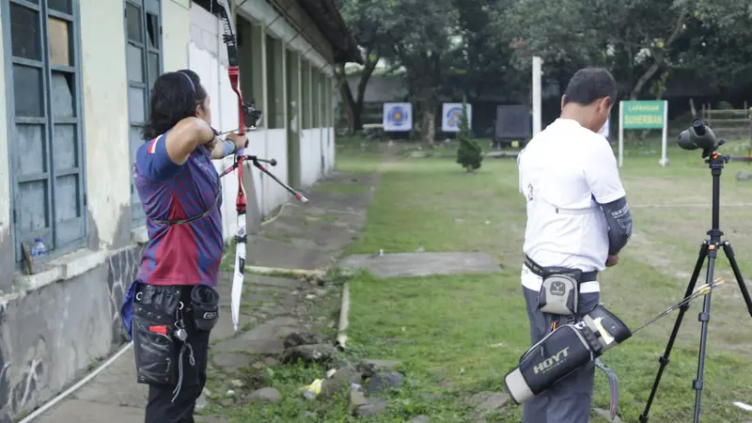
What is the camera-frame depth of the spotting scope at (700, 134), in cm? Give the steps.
Opposite edges: (684, 129), (710, 154)
Actual size across the view ≈ 17.1 cm
Size in the image = √((710 - 684)² + (154 - 129)²) = 36 px
Focal length ≈ 840 px
Distance = focal length · actual size / size in the image = 840 · 17.1 / 36 = 399.0 cm
